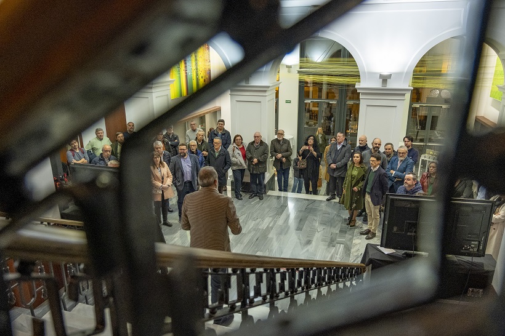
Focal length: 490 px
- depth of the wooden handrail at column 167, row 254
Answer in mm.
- Maybe 3308 mm.
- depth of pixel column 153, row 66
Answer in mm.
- Maybe 2913 mm.
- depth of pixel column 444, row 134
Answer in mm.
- Maybe 3118 mm.
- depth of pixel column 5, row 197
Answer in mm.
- Maybe 3143 mm.
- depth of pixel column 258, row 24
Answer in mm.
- Maybe 2936 mm.
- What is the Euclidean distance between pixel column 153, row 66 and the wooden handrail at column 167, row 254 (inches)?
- It comes to 49.3 in.
